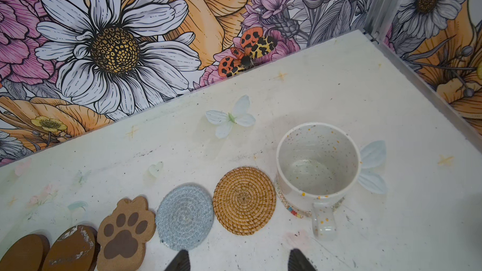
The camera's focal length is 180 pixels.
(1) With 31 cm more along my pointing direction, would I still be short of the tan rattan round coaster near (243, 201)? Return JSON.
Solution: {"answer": false}
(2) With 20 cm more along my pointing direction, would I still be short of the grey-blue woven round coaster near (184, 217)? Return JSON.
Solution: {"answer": false}
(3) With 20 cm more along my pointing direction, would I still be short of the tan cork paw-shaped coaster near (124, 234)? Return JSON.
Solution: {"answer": false}
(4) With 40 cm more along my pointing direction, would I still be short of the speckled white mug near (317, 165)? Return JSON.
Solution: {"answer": false}
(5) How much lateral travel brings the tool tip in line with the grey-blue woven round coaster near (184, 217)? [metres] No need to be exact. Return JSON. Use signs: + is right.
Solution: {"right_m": -0.10}
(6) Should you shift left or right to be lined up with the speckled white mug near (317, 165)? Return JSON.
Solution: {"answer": "right"}
